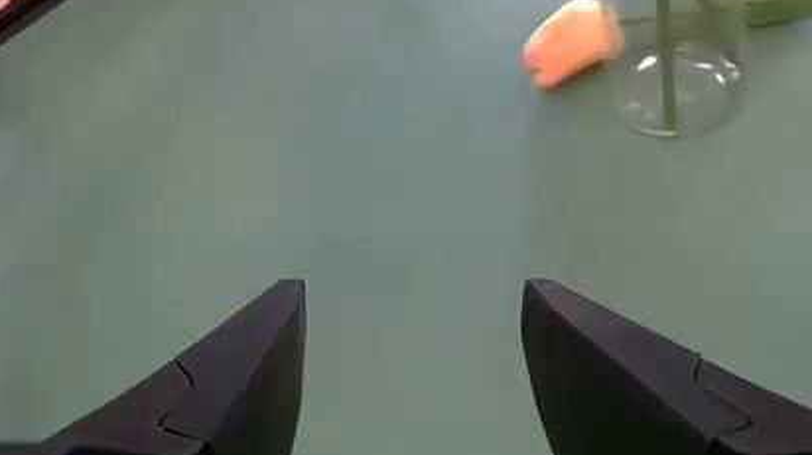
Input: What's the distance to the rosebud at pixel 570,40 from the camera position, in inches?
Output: 11.7 in, roughly.
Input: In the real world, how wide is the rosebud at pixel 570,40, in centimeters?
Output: Best guess: 3.0 cm.
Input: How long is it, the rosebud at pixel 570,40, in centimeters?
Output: It's about 4.6 cm long.
